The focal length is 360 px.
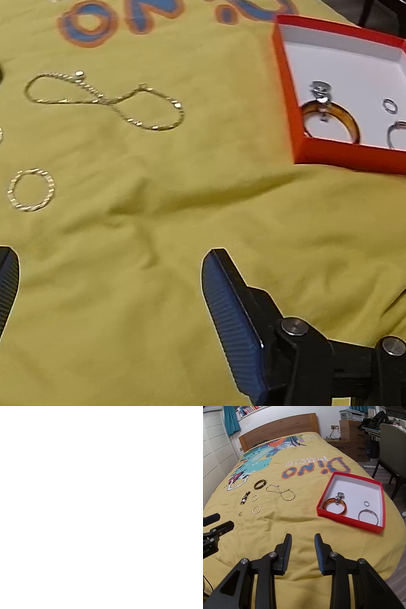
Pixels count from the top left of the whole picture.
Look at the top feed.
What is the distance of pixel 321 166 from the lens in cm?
32.8

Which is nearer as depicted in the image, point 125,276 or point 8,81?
point 125,276

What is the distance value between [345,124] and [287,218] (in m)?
0.148

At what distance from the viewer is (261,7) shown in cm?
48.4

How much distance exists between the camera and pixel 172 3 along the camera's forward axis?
0.452m

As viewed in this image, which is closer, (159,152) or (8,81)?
(159,152)

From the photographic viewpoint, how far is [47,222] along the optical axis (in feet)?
0.873

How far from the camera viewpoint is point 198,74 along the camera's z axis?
379mm

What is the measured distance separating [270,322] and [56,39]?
0.430 m

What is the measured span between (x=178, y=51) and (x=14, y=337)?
348 millimetres

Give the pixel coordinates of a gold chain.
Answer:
(107, 101)

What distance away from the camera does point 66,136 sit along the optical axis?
1.020 feet

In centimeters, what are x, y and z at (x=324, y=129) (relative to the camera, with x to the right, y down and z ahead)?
(13.2, -7.3, 36.7)

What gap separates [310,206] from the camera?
30.7cm

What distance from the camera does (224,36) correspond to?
42.4cm

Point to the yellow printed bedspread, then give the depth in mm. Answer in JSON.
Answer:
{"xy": [131, 230], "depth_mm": 274}

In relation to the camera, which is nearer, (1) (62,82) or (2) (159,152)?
(2) (159,152)

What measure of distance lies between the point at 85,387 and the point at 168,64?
0.332 meters

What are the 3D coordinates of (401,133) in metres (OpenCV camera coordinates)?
(0.238, -0.070, 0.376)
